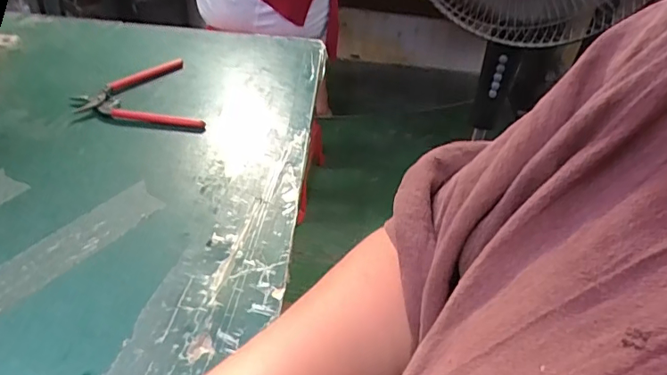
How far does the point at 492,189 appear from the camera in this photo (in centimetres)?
22.7

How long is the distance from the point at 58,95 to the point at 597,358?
1.909 ft

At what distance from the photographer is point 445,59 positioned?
2439mm

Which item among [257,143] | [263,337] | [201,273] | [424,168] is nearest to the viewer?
[263,337]

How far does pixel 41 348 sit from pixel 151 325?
6.7 centimetres

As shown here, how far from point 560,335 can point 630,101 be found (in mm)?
84

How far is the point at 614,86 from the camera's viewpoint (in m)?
0.186

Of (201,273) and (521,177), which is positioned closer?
(521,177)

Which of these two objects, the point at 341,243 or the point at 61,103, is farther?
the point at 341,243

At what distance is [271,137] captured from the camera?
1.714 ft

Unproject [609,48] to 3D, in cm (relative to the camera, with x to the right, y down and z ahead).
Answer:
(11.8, -5.9, 21.6)

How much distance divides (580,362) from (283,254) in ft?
0.906

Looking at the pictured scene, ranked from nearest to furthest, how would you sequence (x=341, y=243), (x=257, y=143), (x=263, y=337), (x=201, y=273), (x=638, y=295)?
(x=638, y=295), (x=263, y=337), (x=201, y=273), (x=257, y=143), (x=341, y=243)

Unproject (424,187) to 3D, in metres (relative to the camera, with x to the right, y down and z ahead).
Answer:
(0.057, 0.000, 0.317)

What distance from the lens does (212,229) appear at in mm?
419

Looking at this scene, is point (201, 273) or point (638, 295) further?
point (201, 273)

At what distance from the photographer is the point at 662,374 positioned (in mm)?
140

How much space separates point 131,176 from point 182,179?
46 millimetres

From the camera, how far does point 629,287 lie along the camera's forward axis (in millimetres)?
159

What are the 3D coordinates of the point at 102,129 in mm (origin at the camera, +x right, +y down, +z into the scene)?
(-236, -59, 515)

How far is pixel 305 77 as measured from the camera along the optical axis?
2.079 ft

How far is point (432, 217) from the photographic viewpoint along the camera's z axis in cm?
31.5

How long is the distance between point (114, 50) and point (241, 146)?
0.890 feet
